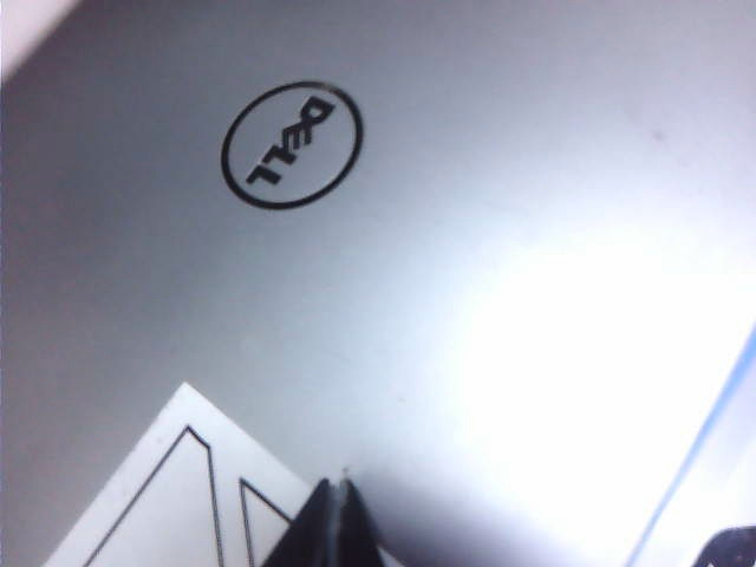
teleop check: sideways distance from claw to the white sticker seen at (167, 495), in m? No need to be exact.
left 0.04 m

teleop check: sideways distance from claw to the Dell logo seen at (292, 144), in m? No need to be exact.
left 0.02 m

To have my jaws aim straight at the Dell logo seen at (292, 144), which way in my camera view: up or down?
up

How much more must the gripper move forward for its fingers to be level with the white sticker seen at (167, 495), in m? No need to be exact.
approximately 0.02 m

Tell me whether the jaws would still fall short of the Dell logo seen at (292, 144) once pushed 0.2 m along their axis.
no

